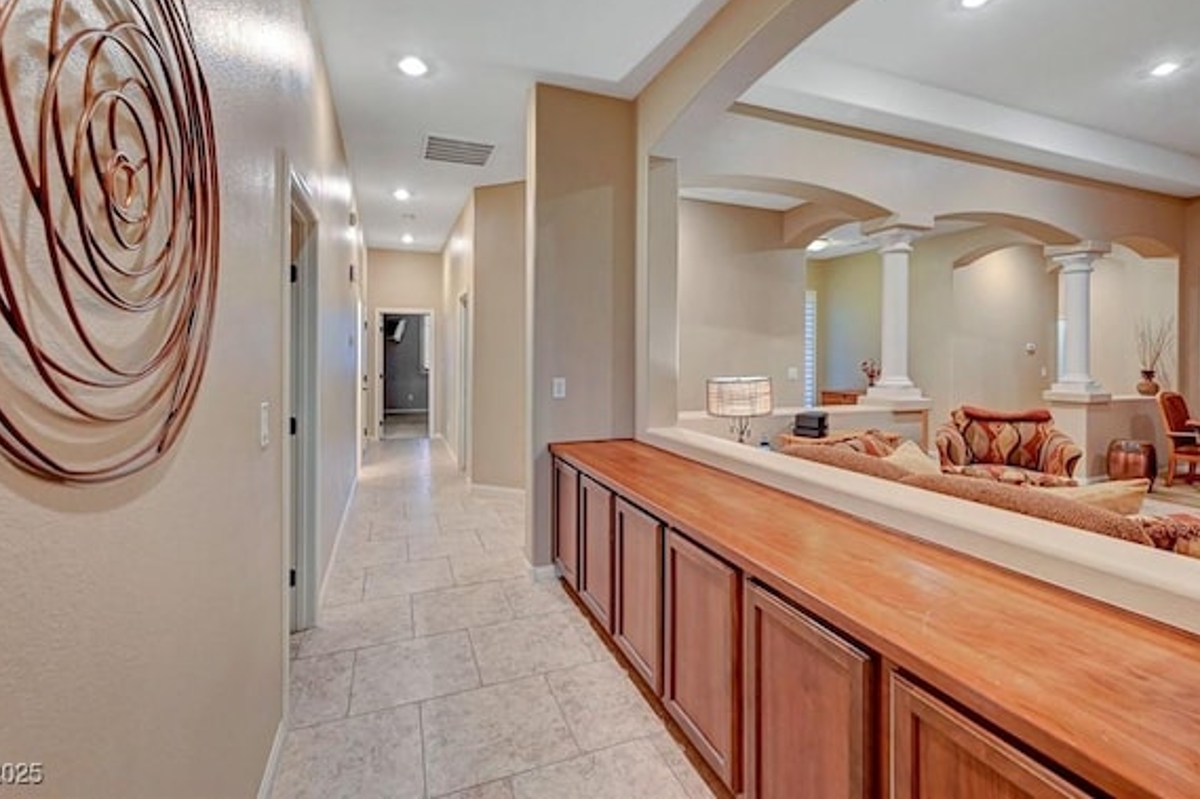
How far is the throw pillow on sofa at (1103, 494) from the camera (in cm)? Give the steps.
Endpoints: (1042, 489), (1150, 483)
Physical size ≈ 36.2 cm
Size in the image = √((1150 - 1042)² + (489 - 483)²) = 108 px
Focal length ≈ 540 px
Distance from the camera = focal length × physical size / size in the image = 540 × 36.2 / 108 = 181.0 cm
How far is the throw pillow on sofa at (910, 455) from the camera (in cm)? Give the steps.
Endpoints: (893, 449), (941, 472)
Physical size ≈ 28.0 cm
Size in the image = √((941 - 893)² + (472 - 449)²) = 53 px
Distance from the camera = focal length × physical size / size in the image = 540 × 28.0 / 53 = 285.3 cm
